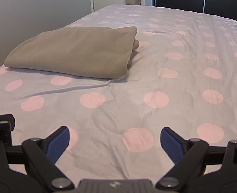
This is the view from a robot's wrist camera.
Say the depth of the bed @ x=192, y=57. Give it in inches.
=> Roughly 28.2 inches.
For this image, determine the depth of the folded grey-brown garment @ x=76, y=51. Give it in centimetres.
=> Maybe 61.6 centimetres.
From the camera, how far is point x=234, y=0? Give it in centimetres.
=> The camera is 181.2 centimetres from point x=234, y=0.
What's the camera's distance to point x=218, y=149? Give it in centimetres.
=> 8.5 centimetres from the camera.
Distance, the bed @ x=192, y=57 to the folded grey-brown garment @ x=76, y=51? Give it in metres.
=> Around 0.469 metres.
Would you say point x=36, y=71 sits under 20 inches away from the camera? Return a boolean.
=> false
